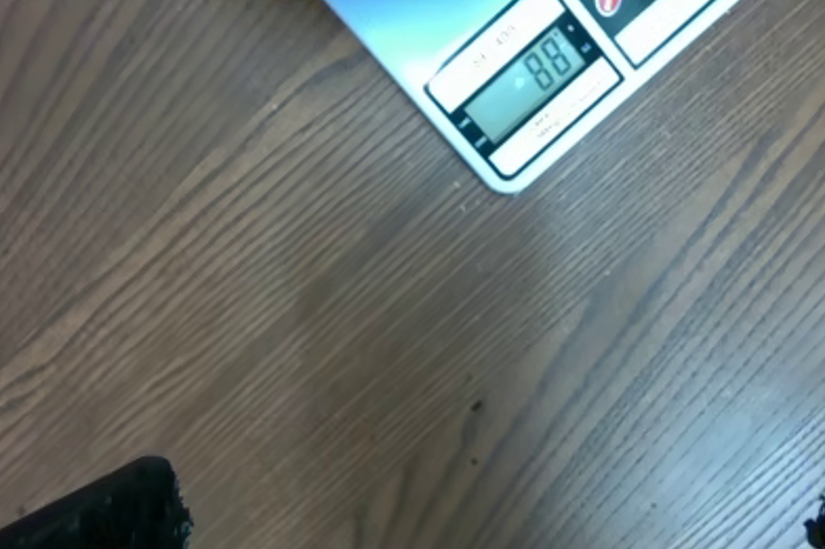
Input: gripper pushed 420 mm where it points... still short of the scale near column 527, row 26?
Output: no
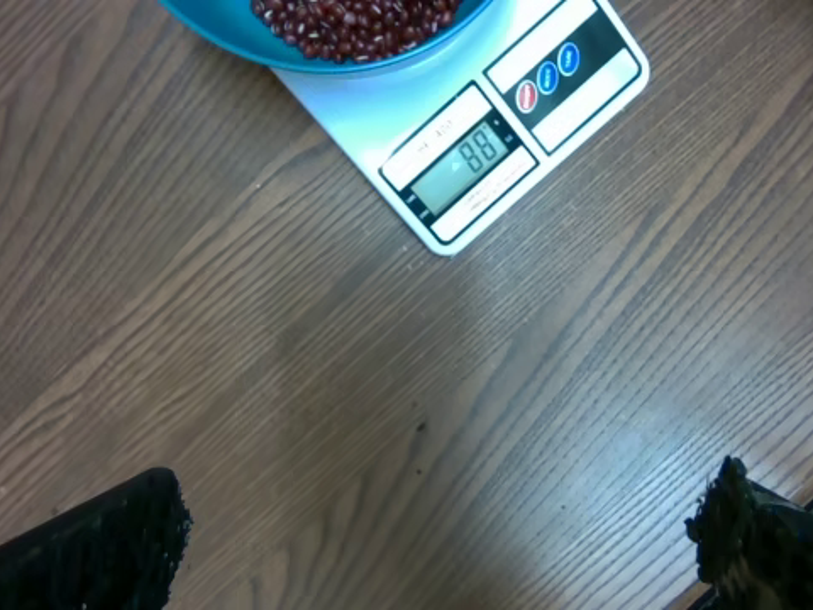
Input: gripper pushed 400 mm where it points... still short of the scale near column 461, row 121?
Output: no
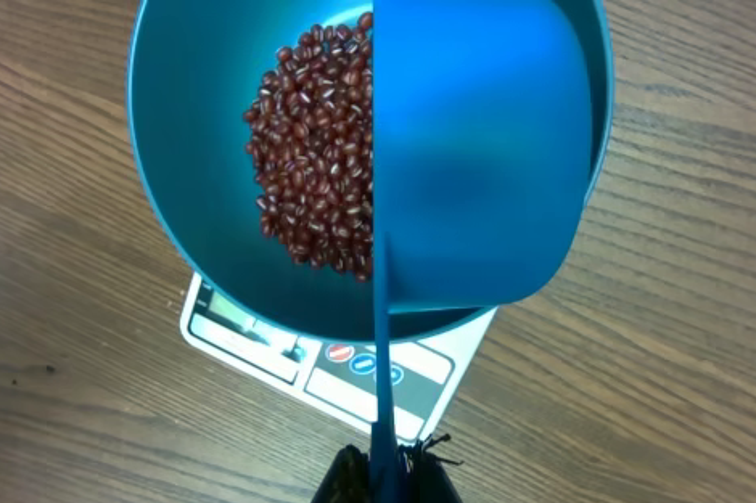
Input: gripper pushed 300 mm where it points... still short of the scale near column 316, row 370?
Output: no
